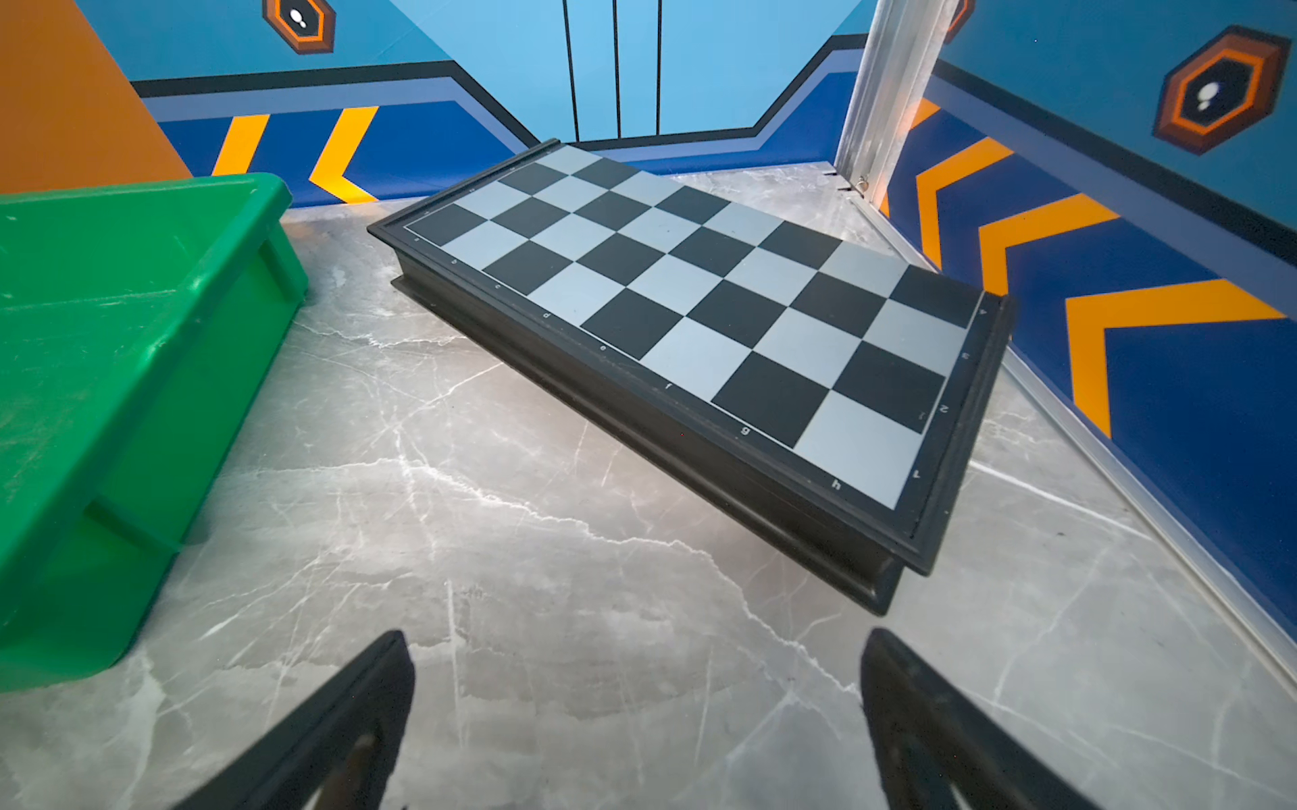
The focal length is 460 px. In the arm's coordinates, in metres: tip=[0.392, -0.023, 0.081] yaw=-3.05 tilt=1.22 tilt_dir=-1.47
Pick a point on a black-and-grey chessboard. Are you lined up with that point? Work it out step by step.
Black-and-grey chessboard: at (688, 316)
Where the gripper would land, going straight down: (640, 724)
Gap right in the image ≈ 0.023 m
Gap up in the image ≈ 0.144 m
Image right, in the arm's axes = (cos(yaw), sin(yaw)) = (cos(-3.05), sin(-3.05)) = (-0.996, -0.091)
Image up, in the arm's axes = (-sin(yaw), cos(yaw)) = (0.091, -0.996)
Move = gap right × image right + gap up × image up = 0.023 × (-0.996, -0.091) + 0.144 × (0.091, -0.996) = (-0.010, -0.146) m
Target = tip + move = (0.392, -0.023) + (-0.010, -0.146) = (0.382, -0.169) m
Length of the move = √((-0.010)² + (-0.146)²) = 0.146 m
Lined up (within 0.02 m)? 0.146 ≥ 0.02, so no
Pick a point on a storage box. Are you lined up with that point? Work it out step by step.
Storage box: at (105, 316)
Where the gripper would land, going straight down: (640, 724)
Gap right in the image ≈ -0.325 m
Gap up in the image ≈ 0.190 m
Image right, in the arm's axes = (cos(yaw), sin(yaw)) = (cos(-3.05), sin(-3.05)) = (-0.996, -0.091)
Image up, in the arm's axes = (-sin(yaw), cos(yaw)) = (0.091, -0.996)
Move = gap right × image right + gap up × image up = -0.325 × (-0.996, -0.091) + 0.190 × (0.091, -0.996) = (0.341, -0.160) m
Target = tip + move = (0.392, -0.023) + (0.341, -0.160) = (0.733, -0.183) m
Length of the move = √(0.341² + (-0.160)²) = 0.377 m
Lined up (within 0.02 m)? 0.377 ≥ 0.02, so no
